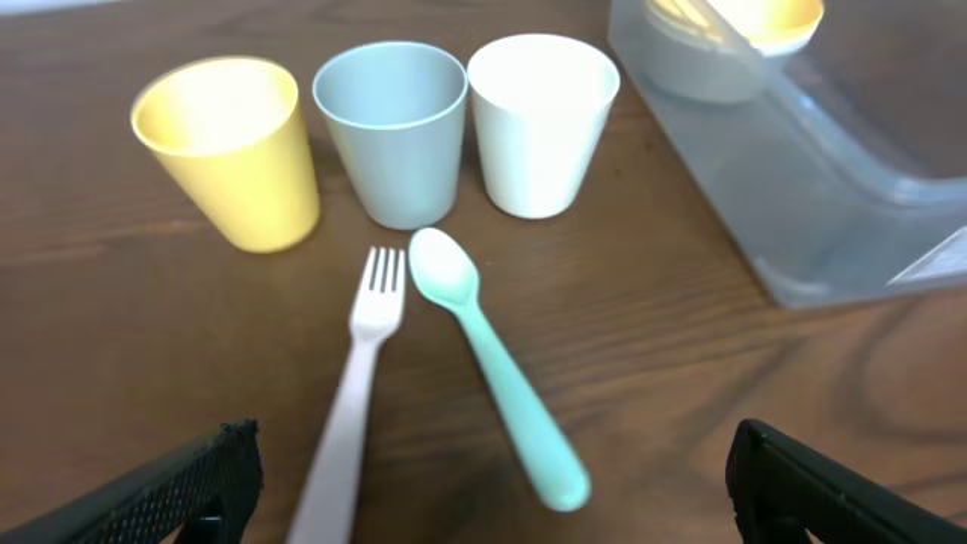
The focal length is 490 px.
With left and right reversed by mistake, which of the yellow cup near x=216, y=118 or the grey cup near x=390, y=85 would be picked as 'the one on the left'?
The grey cup.
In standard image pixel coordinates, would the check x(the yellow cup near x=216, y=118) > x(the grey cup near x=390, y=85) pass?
No.
